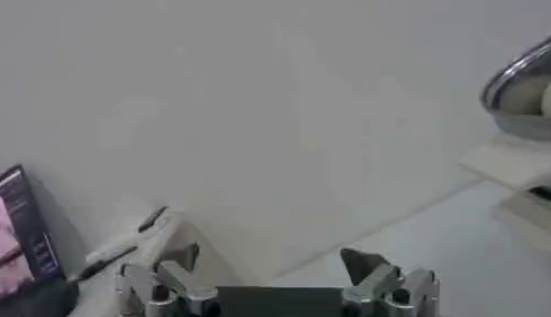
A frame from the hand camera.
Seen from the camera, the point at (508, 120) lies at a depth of 0.29 meters.
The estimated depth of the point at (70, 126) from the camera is 0.70 meters.
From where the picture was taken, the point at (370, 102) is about 0.63 meters away.
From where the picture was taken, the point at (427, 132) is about 0.64 meters away.
